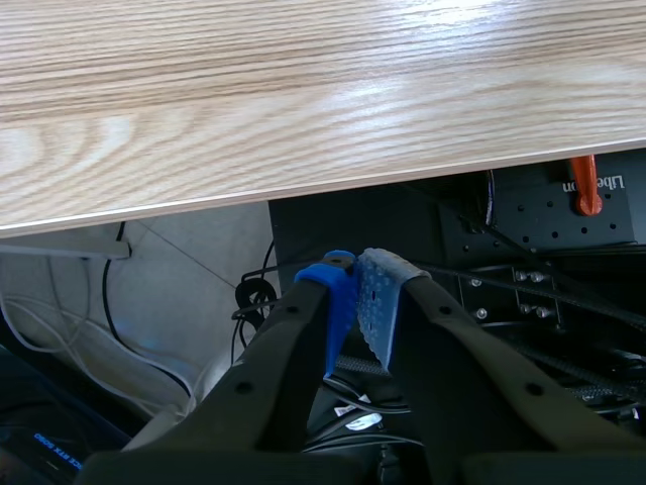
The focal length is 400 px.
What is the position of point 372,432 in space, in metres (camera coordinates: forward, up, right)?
(0.345, -0.159, 0.041)

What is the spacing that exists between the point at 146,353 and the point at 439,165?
0.86 meters

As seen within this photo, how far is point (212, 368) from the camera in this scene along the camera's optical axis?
85.9 cm

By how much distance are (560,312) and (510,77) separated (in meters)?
0.25

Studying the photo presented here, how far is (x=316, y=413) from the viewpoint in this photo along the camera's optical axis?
369 mm

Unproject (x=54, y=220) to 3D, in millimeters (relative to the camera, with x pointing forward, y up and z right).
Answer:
(137, 11, -95)

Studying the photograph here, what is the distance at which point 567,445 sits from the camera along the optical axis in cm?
5.5

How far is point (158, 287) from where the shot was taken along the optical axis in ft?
2.81

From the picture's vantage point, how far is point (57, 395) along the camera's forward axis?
752 mm

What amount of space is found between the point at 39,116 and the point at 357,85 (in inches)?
4.48

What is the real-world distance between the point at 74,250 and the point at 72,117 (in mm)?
599

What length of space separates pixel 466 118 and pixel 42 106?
154 millimetres

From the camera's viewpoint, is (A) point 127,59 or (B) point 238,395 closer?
(B) point 238,395

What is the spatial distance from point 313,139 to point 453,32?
2.70 inches

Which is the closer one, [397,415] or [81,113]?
[81,113]

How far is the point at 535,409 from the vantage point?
6.1 centimetres

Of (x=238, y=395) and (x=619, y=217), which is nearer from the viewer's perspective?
(x=238, y=395)

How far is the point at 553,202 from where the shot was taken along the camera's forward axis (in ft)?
1.25

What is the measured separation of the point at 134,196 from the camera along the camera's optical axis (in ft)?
0.46

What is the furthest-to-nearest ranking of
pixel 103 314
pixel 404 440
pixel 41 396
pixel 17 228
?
pixel 103 314
pixel 41 396
pixel 404 440
pixel 17 228

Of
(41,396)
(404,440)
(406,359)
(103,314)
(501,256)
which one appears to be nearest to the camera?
(406,359)

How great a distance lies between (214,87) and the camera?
143mm

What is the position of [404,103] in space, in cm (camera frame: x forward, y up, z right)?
(14.8, 5.5, 2.9)
